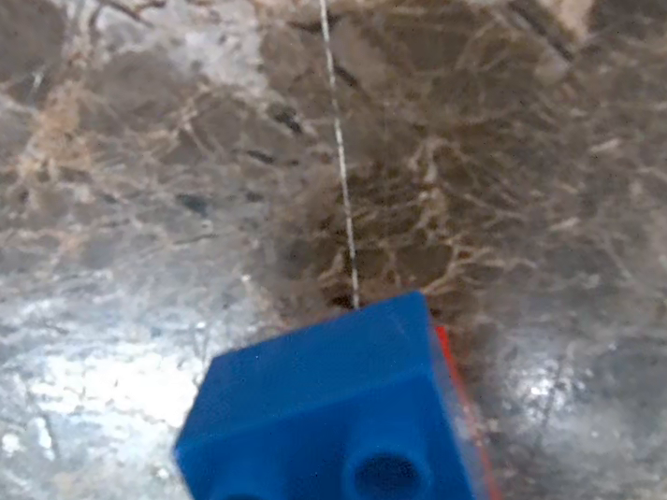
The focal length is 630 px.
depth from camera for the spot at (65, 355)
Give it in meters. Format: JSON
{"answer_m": 0.117}
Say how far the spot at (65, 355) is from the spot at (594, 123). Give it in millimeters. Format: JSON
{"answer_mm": 98}
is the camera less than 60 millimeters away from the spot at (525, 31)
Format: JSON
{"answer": false}
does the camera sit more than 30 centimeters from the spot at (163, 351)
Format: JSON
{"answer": false}
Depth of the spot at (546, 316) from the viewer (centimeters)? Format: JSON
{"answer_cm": 10.8}
